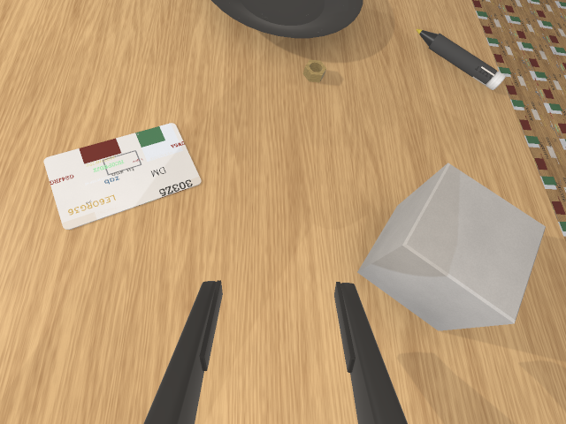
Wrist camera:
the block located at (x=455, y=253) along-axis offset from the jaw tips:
2.2 centimetres
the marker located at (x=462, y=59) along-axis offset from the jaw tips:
22.8 centimetres
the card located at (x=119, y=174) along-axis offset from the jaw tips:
9.1 centimetres
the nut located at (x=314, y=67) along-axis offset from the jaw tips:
19.9 centimetres
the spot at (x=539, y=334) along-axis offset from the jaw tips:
3.6 centimetres
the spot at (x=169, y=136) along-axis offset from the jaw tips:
12.1 centimetres
